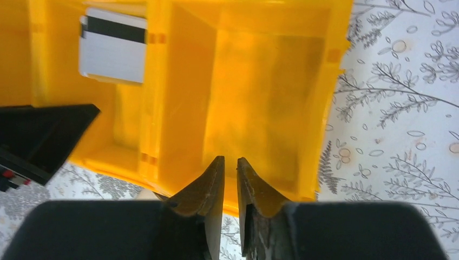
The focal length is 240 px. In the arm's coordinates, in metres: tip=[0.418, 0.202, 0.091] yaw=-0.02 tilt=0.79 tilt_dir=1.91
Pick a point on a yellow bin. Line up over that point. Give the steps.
Yellow bin: at (231, 98)
Where the gripper would land: (260, 139)
Offset right in the picture ≈ -0.028 m
Offset up in the picture ≈ 0.039 m
Picture right, in the arm's axes = (cos(yaw), sin(yaw)) = (cos(-0.02), sin(-0.02)) = (1.000, -0.020)
Picture up, in the arm's axes = (-sin(yaw), cos(yaw)) = (0.020, 1.000)
Move = offset right × picture right + offset up × picture up = -0.028 × (1.000, -0.020) + 0.039 × (0.020, 1.000) = (-0.027, 0.040) m
Goal = tip + move = (0.418, 0.202) + (-0.027, 0.040) = (0.391, 0.242) m
Distance to move = √((-0.027)² + 0.040²) = 0.048 m
Lined up before moving (within 0.02 m)? 0.048 ≥ 0.02, so no
